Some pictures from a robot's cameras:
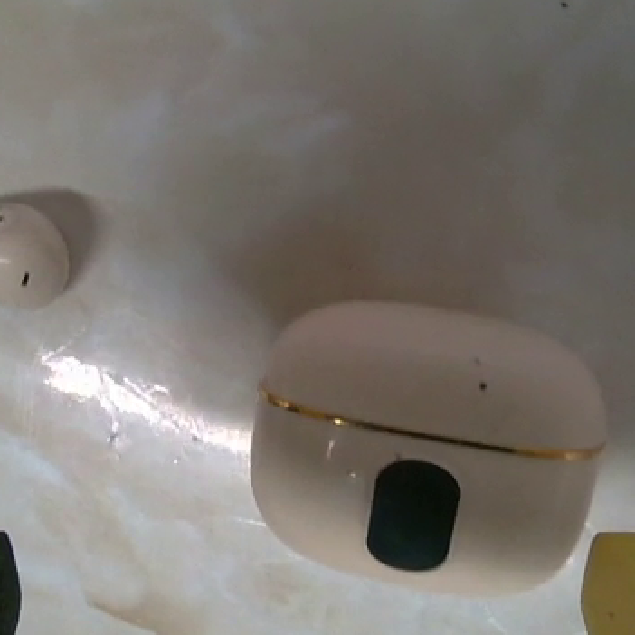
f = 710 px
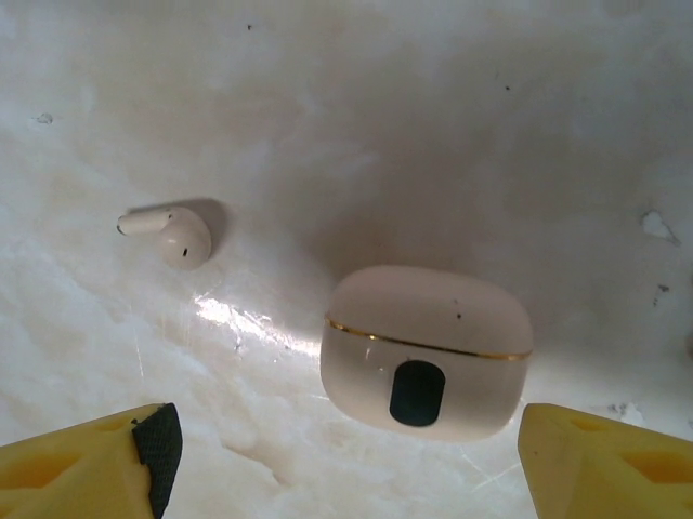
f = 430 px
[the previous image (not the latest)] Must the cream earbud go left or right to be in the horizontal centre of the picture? Right
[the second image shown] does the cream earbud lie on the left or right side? Left
